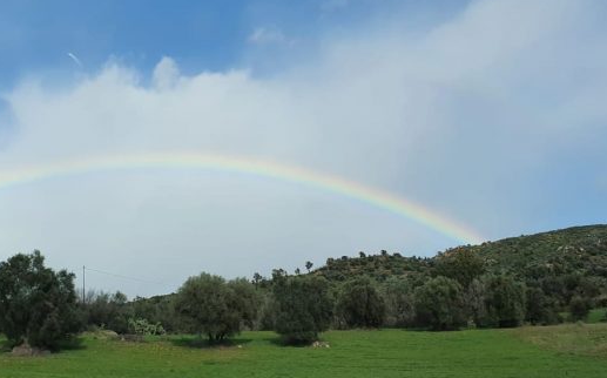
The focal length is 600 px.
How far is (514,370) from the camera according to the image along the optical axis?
34.8 metres

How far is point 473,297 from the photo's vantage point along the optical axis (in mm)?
72476

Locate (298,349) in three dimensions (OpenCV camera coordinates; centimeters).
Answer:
(-48, 1360, 5161)

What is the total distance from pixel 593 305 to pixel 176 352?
51058mm

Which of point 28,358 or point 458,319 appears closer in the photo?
point 28,358

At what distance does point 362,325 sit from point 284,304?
21.8 meters

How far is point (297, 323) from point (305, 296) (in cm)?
316

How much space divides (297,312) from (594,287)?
46.2 meters

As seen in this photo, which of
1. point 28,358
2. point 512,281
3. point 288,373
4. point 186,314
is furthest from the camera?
point 512,281

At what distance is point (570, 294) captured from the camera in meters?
81.8

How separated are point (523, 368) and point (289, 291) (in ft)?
86.4

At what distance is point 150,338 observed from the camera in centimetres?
5871

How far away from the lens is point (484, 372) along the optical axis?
3459 centimetres

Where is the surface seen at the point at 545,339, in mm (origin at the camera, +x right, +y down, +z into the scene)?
(18955, 11879, 49478)

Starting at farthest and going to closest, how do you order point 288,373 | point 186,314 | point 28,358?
point 186,314, point 28,358, point 288,373

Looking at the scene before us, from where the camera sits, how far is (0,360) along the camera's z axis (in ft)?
140

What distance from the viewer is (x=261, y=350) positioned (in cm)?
5207

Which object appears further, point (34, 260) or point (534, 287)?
point (534, 287)

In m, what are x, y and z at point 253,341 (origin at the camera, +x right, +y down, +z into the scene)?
(-5.01, 14.88, 59.14)

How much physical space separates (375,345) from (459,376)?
65.3 ft

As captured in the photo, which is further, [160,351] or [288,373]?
[160,351]

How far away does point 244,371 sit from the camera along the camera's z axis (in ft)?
127

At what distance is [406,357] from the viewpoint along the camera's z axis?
44.5 metres
